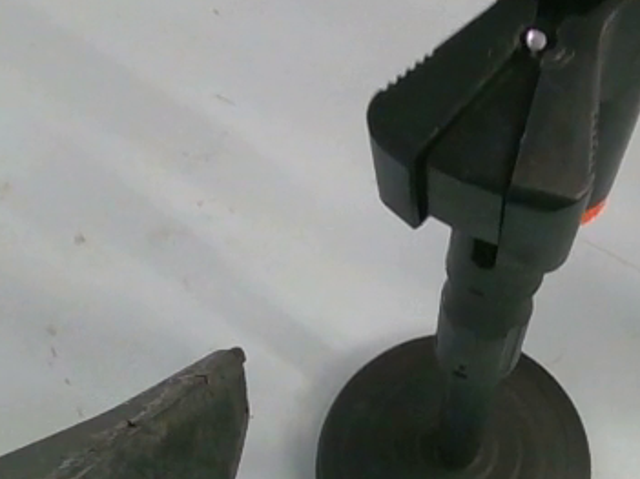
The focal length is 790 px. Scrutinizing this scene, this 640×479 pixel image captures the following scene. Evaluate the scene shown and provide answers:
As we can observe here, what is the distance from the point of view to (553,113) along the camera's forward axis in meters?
0.12

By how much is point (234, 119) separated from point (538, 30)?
12.18 inches

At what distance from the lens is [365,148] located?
1.345 ft

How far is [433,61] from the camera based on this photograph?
13.0cm

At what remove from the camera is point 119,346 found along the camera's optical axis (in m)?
0.36

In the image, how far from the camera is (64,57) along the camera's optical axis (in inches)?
18.11

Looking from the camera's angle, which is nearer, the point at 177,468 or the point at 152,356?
the point at 177,468

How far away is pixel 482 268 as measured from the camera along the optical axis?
17.0cm

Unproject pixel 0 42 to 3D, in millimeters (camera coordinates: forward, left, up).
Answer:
(470, 167, 106)

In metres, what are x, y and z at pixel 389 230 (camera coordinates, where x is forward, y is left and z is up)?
(0.381, -0.034, 0.004)

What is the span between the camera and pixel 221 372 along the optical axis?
0.457 feet

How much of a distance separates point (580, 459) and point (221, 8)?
32.4 centimetres

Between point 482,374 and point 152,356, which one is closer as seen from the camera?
point 482,374

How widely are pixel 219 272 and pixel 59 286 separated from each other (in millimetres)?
69

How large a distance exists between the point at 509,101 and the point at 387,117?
2.0 cm

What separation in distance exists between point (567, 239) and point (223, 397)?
0.212 ft

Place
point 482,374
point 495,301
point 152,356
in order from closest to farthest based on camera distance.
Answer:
point 495,301
point 482,374
point 152,356

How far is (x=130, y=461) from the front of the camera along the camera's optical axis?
4.16 inches

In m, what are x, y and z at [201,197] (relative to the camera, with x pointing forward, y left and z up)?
(0.401, 0.055, 0.020)

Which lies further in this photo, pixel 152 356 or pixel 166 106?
pixel 166 106

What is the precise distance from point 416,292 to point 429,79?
0.784 ft

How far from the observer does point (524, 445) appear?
0.30m

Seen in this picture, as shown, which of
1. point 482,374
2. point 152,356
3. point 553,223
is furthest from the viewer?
point 152,356
